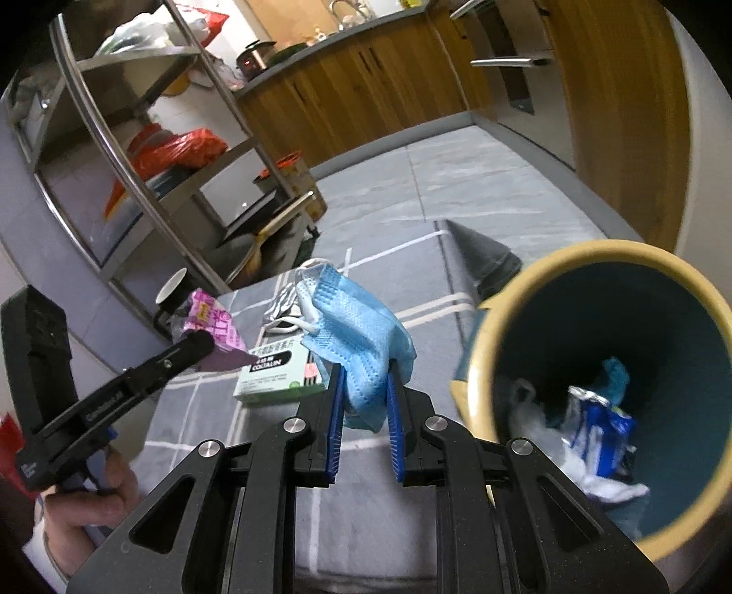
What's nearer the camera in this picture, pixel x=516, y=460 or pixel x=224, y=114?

pixel x=516, y=460

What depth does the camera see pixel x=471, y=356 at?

around 18.2 centimetres

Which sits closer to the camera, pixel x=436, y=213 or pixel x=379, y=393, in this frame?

pixel x=379, y=393

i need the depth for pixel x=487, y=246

around 38.1 centimetres

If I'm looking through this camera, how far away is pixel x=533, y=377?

around 24.6 centimetres

